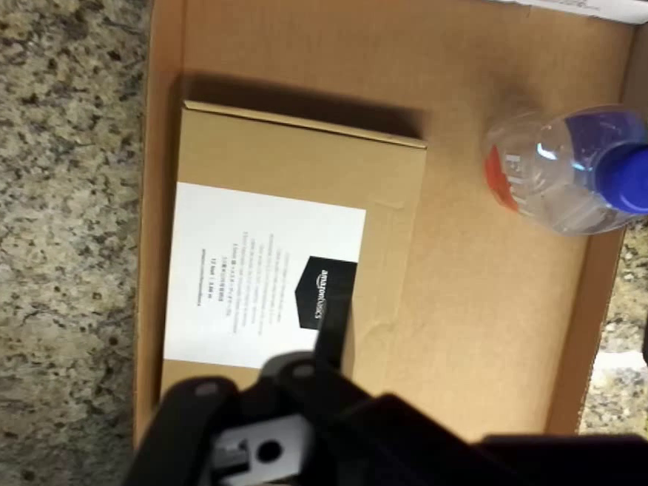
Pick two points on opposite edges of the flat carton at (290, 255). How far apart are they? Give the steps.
Physical span ~ 16.1 cm
Edges: (172, 246), (405, 265)
Span in the image = sqrt((405 - 172)**2 + (265 - 246)**2) = 234 px
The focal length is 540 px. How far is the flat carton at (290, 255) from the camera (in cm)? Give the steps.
Depth = focal length * physical span / span in the image = 540 * 16.1 / 234 = 37.2 cm
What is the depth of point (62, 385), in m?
0.42
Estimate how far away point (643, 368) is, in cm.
45.7
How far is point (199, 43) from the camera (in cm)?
36.6
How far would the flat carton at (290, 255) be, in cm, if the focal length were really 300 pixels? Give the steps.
Depth = focal length * physical span / span in the image = 300 * 16.1 / 234 = 20.6 cm
